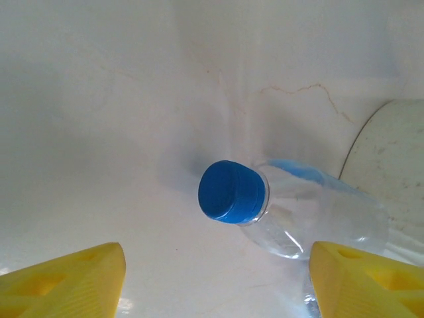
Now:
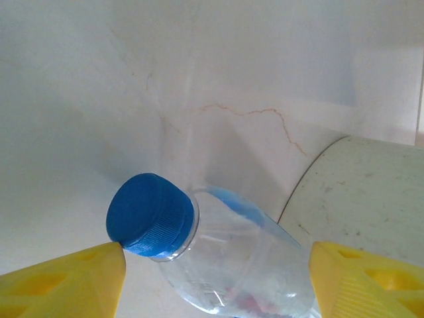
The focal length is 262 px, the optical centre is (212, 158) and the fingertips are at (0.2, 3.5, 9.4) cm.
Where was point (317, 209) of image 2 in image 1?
[373, 170]
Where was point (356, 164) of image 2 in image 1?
[405, 124]
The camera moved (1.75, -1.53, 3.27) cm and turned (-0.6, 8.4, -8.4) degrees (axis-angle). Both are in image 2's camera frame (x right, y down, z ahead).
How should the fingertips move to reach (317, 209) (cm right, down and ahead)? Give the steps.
Same point in image 1: (373, 170)
Lens distortion: small
Corrected for the turn = (373, 170) rotated by (0.6, -8.4, 8.4) degrees = (321, 185)
Shift in y = 185 - 209 = -24 px
Pixels from centre = 185 - 158 = 27 px
Depth = (focal length * move down - pixels from centre * move ahead) / shift = (262 * (-1.53) - 27 * 3.27) / (-24) = (-400.86 - 88.29) / (-24) = -489.15 / (-24) = 20.4 cm
Right of the camera = (x - centre x) * depth / focal length = (317 - 212) * 20.4 / 262 = 8.2 cm
Down from the camera = (y - centre y) * depth / focal length = (209 - 158) * 20.4 / 262 = 4.0 cm
From the fingertips = (right, down, depth) - fingertips = (8.2, 4.0, 20.4) - (0.2, 3.5, 9.4) = (8.0, 0.5, 11.0) cm
Between the fingers? no
